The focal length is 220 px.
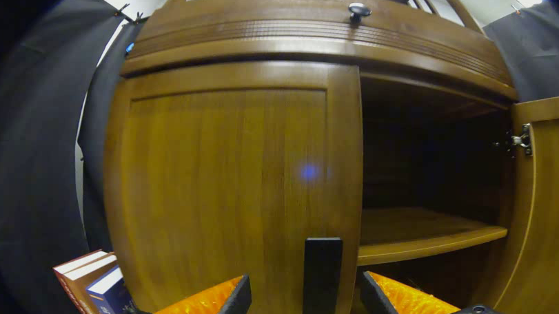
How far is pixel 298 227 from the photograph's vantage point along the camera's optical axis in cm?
18.9

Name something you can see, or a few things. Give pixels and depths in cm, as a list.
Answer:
- shelf (423, 233): 23.6 cm

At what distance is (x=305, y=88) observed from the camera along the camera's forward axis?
0.200m

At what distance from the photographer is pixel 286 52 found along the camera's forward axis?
7.93 inches

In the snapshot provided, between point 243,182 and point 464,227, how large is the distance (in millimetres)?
326

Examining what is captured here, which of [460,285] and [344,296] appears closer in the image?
[344,296]

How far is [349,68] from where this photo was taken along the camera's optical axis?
0.202 meters

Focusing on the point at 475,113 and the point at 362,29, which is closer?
the point at 362,29

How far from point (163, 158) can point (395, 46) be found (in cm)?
28.6

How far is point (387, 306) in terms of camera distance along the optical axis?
0.078 metres

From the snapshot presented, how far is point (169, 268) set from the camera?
189 mm

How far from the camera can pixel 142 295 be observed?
0.615 feet

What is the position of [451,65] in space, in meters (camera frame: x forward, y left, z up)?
(0.197, -0.211, 0.145)

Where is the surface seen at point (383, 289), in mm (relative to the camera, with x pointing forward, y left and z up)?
(97, -60, -89)

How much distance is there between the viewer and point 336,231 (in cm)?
18.6

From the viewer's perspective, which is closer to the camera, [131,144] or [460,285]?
[131,144]

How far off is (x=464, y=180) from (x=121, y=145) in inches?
21.72
